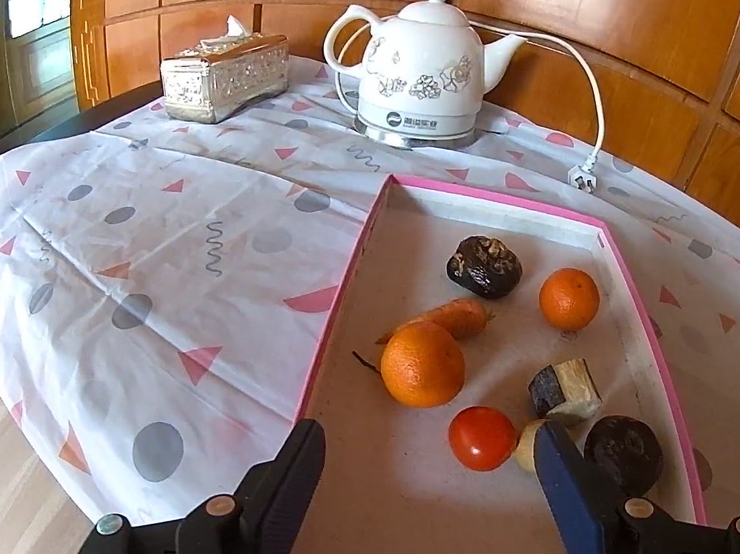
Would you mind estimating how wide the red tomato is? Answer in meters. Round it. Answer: about 0.03 m
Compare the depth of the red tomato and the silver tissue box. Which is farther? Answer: the silver tissue box
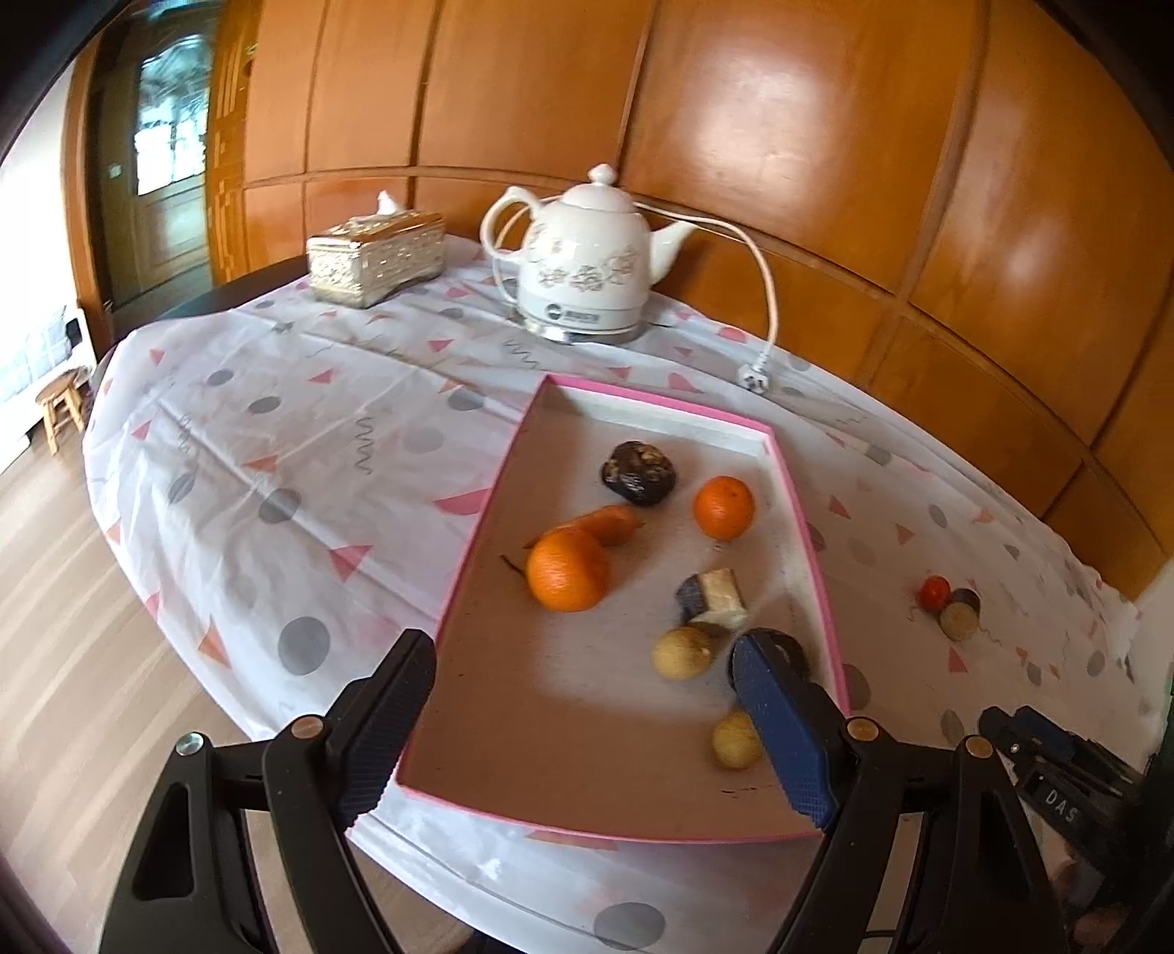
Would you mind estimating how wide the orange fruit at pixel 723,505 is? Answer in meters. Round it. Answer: about 0.04 m
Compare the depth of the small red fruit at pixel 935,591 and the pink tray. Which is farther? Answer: the small red fruit
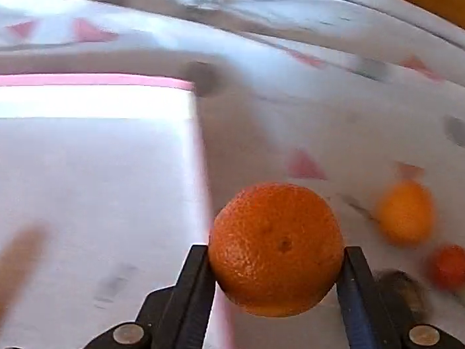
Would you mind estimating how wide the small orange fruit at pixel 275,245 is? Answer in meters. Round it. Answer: about 0.04 m
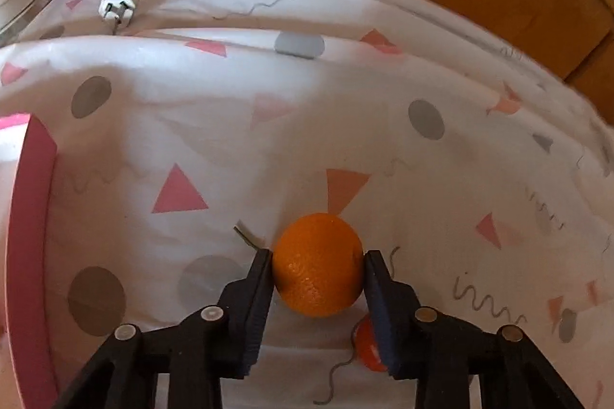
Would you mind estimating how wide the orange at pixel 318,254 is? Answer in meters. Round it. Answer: about 0.03 m
